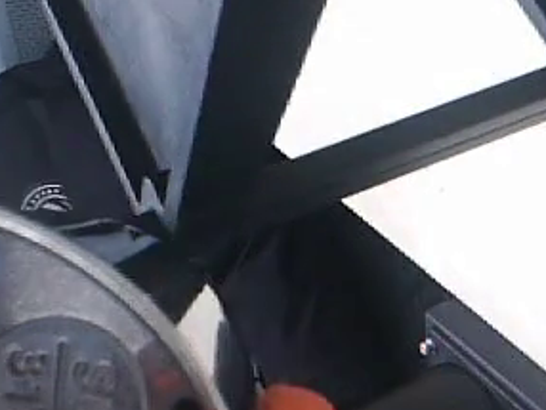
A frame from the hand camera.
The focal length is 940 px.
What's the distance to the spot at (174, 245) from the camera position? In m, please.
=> 0.252 metres
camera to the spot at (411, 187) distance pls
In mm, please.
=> 514 millimetres
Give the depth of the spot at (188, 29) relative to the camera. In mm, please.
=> 209 millimetres
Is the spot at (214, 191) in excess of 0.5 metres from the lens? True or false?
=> false
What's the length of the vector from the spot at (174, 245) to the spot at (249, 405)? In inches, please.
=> 5.6 inches
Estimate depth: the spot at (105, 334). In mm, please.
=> 151 millimetres
